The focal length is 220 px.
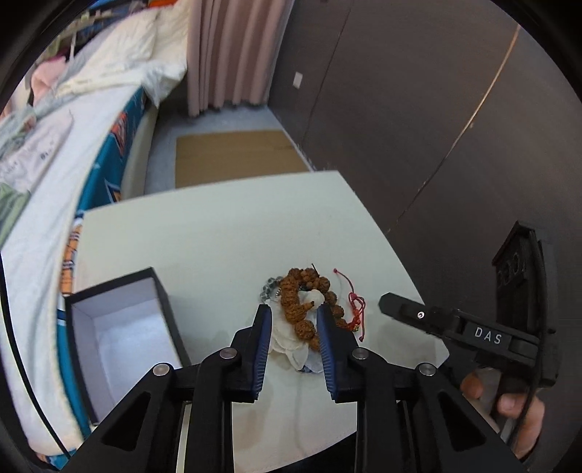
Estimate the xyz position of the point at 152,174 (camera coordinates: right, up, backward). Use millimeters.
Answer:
(-684, 385, -891)

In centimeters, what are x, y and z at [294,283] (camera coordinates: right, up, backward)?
(0.2, -3.1, -22.2)

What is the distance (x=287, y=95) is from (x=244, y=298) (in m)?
1.46

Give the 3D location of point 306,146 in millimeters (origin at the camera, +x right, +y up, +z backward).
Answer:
(77, 599, -1166)

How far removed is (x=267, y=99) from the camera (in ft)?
4.82

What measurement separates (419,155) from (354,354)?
70.4 centimetres

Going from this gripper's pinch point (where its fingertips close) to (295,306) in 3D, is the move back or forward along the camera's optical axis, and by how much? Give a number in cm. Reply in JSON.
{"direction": "forward", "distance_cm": 6.9}

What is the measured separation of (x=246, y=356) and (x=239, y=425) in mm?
146

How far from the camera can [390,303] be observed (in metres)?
0.17

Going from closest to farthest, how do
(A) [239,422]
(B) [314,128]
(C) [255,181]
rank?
(A) [239,422] < (C) [255,181] < (B) [314,128]

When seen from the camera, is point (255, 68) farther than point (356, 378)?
Yes

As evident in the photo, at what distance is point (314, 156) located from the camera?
1115 mm

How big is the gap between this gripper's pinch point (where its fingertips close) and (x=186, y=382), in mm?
77

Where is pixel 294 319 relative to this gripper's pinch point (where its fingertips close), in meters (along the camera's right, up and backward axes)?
(0.002, -0.025, -0.064)

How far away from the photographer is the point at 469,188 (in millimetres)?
444

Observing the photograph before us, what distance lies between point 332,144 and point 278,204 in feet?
2.62

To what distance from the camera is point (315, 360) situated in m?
0.19

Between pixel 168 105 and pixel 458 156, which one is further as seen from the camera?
pixel 168 105

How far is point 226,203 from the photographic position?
0.976 ft

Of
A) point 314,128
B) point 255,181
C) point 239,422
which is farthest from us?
point 314,128

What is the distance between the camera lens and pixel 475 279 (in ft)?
1.53

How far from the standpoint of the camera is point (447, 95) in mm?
399

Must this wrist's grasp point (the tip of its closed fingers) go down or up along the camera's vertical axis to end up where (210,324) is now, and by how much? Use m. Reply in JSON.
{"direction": "down", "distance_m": 0.037}

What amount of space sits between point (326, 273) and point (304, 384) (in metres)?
0.13

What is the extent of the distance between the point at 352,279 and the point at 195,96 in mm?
1418

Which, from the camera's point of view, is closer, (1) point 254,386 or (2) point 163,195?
(1) point 254,386

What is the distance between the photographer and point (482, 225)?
42.9cm
